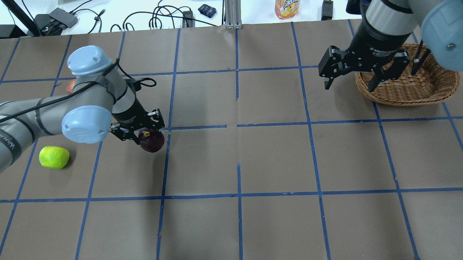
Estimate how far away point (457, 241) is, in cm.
70.5
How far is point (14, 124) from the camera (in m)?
0.429
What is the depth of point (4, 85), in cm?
102.3
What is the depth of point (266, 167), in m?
0.819
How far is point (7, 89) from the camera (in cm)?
100.4
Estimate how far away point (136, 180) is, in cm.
82.6
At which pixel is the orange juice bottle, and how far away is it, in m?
(284, 9), 1.149 m
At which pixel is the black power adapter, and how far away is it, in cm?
(327, 6), 116.1 cm
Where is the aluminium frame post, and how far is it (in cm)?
(233, 20), 102.7 cm
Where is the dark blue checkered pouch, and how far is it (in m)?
(208, 11), 1.206 m
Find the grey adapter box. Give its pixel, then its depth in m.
(69, 19), 1.228 m
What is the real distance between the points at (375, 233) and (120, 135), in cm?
77.4
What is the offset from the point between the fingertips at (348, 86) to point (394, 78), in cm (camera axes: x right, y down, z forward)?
6.4, -0.7, -5.6
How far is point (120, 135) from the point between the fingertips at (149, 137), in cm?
9.0
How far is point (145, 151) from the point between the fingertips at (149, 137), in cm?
10.9
